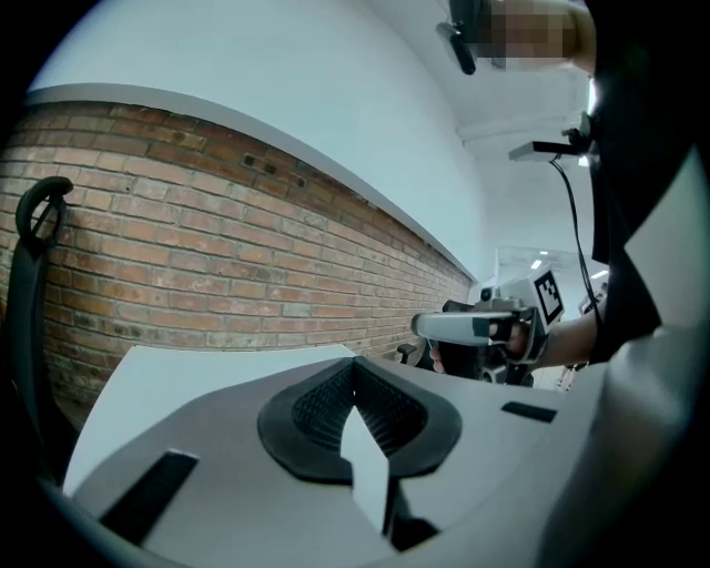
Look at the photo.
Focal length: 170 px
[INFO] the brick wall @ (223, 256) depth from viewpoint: 41.9 cm
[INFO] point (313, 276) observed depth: 63.0 cm
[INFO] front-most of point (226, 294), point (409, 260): point (226, 294)
